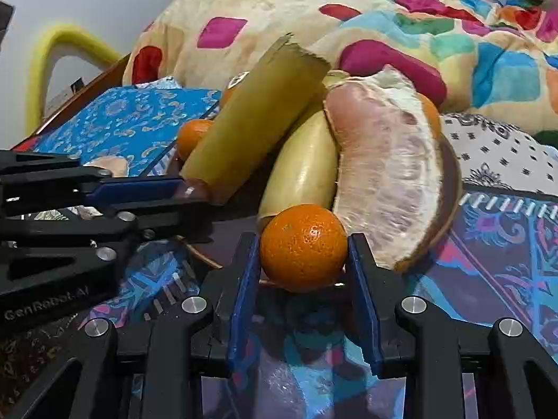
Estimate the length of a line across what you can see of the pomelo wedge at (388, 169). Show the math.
Actual size ≈ 5.1 cm
Edge pixels: (337, 173), (441, 165)
Size in the image = sqrt((441 - 337)^2 + (173 - 165)^2) = 104 px
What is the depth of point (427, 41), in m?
0.491
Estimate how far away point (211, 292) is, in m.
0.085
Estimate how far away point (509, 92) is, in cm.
40.2
